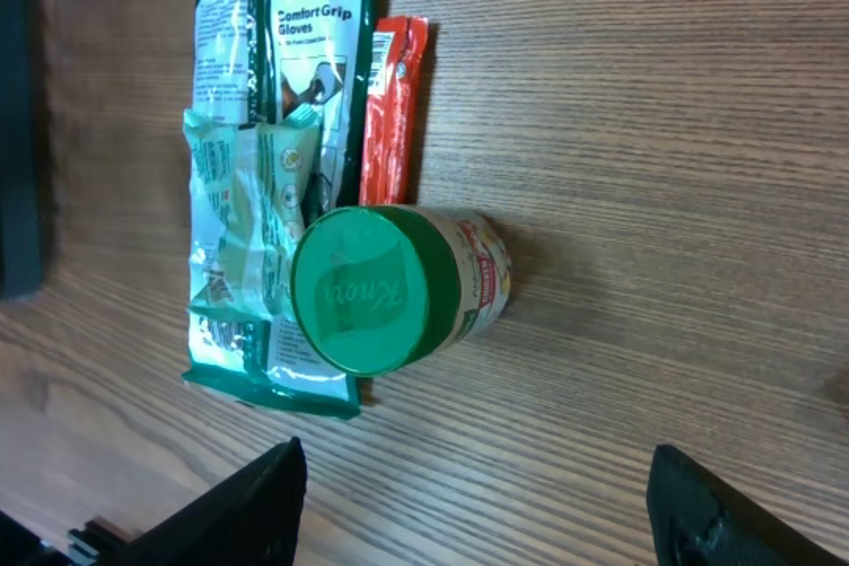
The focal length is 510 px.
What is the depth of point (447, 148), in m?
0.26
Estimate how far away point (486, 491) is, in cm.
27.7
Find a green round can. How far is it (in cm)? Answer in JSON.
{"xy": [403, 268], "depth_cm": 18.3}
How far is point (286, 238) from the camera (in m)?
0.27
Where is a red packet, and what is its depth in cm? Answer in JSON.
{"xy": [403, 32], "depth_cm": 25.7}
